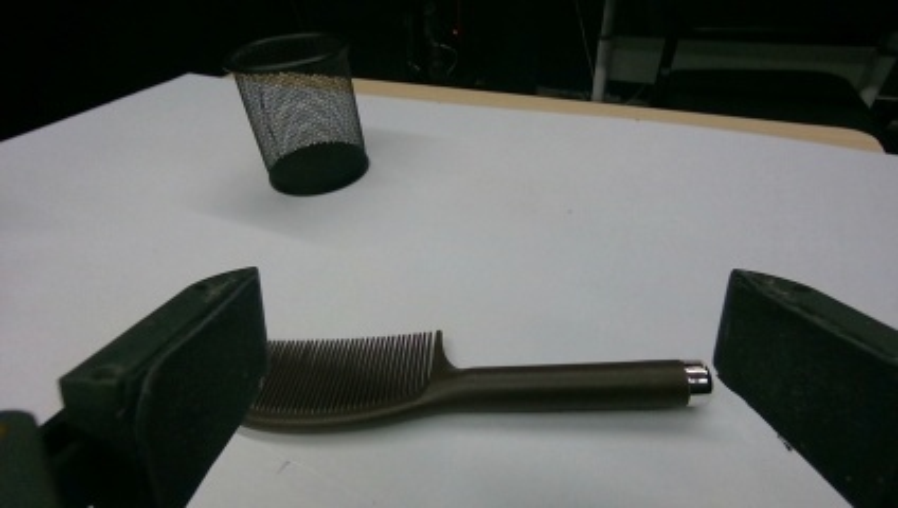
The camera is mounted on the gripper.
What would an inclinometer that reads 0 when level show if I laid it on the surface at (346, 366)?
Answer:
7 degrees
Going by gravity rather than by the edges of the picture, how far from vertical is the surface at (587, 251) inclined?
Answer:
90 degrees
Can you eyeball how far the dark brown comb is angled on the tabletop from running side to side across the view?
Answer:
1 degree
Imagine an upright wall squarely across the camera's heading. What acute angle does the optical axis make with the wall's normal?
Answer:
39 degrees
